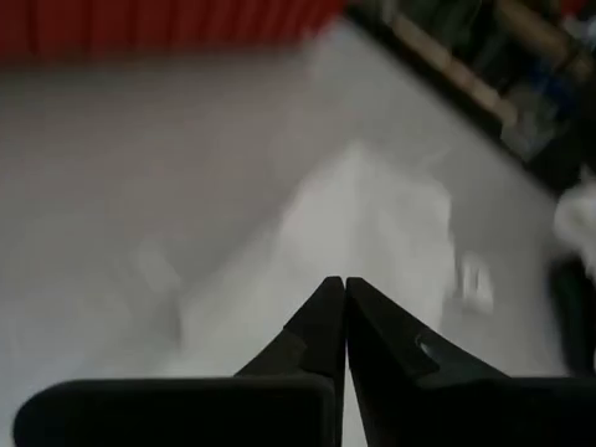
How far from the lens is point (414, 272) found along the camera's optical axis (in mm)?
307

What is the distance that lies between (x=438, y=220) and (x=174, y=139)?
0.778ft

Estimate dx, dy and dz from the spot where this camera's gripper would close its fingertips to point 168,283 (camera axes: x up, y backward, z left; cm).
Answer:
(-1.3, -11.3, 8.4)

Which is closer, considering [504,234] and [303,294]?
[303,294]

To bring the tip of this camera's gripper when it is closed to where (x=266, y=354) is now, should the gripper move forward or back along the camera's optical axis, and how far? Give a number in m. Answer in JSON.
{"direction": "back", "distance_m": 0.044}

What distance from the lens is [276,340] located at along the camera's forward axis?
0.229 ft

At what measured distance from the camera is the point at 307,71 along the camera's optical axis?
1.468 ft

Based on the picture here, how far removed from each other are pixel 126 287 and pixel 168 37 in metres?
0.207

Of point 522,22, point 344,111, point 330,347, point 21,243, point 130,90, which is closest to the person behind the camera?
point 330,347

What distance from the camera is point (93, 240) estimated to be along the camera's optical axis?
8.67 inches

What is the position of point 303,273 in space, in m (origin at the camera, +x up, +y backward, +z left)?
(-0.033, -0.264, -0.004)

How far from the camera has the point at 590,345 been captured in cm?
30.6

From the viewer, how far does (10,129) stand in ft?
0.803

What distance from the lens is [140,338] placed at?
197 millimetres

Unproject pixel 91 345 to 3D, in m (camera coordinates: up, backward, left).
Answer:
(-0.057, -0.186, 0.095)

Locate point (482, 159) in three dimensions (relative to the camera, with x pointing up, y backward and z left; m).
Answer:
(0.079, -0.491, -0.228)

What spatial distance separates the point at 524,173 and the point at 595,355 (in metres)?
0.291

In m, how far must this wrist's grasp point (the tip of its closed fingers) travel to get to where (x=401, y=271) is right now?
0.205

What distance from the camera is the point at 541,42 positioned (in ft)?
5.288

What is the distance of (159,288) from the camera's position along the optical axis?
0.218m

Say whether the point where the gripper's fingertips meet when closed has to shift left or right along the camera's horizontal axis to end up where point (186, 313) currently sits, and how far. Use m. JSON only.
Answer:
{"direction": "left", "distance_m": 0.072}

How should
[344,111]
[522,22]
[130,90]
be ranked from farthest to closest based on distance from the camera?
1. [522,22]
2. [344,111]
3. [130,90]

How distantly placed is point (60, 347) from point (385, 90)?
1.469 ft

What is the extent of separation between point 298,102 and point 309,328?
0.353 m

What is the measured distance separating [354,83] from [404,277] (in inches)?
10.86

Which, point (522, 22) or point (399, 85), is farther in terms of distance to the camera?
point (522, 22)

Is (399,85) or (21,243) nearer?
(21,243)
